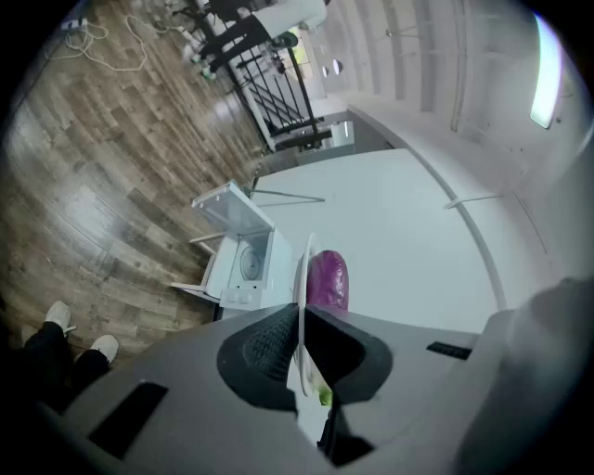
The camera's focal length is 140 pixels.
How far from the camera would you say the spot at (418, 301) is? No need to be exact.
0.6 m
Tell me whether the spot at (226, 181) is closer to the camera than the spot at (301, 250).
No
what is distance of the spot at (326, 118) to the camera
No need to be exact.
3.3 m
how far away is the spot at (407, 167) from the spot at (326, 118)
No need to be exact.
3.4 m
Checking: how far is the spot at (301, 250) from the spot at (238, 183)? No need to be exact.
1.2 m
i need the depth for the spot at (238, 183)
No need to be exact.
1.5 m
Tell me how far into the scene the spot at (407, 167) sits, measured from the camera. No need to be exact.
1.2 m
